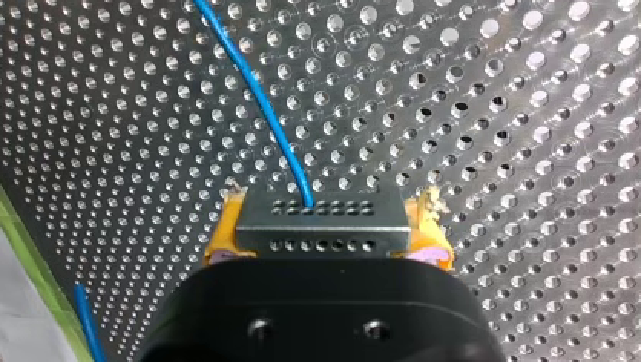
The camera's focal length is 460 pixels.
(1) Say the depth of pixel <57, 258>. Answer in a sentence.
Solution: Pixel <57, 258> sits about 48.3 cm away.
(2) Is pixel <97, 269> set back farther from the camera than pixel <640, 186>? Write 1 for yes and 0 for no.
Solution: 1
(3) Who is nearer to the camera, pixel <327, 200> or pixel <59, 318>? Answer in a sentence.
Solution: Pretty sure it's pixel <327, 200>.
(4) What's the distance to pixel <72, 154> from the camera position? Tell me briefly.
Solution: Roughly 39.4 cm from the viewpoint.
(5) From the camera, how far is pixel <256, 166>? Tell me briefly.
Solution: About 33.1 cm.
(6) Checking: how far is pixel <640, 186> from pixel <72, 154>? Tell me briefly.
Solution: roughly 41.0 cm
